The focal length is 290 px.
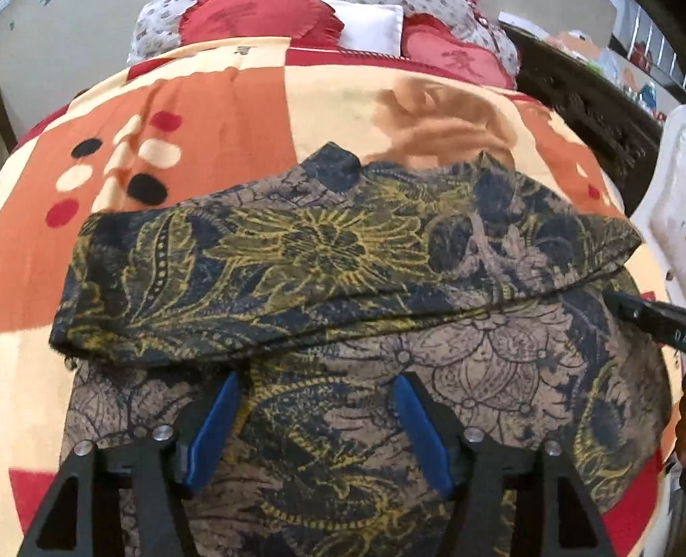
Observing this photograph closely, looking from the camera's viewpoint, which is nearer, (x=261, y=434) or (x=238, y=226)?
(x=261, y=434)

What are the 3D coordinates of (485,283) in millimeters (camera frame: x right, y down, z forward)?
(80, 2, 150)

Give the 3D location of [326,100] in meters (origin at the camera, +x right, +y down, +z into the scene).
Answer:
(-0.012, -0.162, 0.229)

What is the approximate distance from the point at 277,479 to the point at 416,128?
0.908 ft

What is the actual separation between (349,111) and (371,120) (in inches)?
0.84

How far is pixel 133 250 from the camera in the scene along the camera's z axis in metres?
0.109

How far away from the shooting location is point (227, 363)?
102 millimetres

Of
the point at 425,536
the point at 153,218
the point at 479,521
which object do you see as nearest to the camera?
the point at 479,521

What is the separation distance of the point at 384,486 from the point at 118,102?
1.271ft

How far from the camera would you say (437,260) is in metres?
0.148

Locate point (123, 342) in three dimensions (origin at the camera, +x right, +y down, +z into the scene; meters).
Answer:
(-0.086, 0.024, 0.089)

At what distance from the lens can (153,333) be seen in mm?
95

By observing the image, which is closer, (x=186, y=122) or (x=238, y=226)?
(x=238, y=226)

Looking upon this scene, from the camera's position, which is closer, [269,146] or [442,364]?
[442,364]

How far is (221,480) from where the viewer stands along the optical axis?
8.5cm

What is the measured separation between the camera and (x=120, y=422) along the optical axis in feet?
0.265

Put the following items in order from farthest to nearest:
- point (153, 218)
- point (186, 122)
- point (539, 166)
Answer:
1. point (539, 166)
2. point (186, 122)
3. point (153, 218)

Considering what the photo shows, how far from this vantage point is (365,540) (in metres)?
0.079

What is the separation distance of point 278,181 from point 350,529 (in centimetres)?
18.9

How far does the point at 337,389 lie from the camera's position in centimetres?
10.6

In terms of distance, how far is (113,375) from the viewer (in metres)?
0.090

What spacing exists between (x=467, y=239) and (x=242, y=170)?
15.8 cm

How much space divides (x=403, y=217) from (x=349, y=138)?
0.352ft
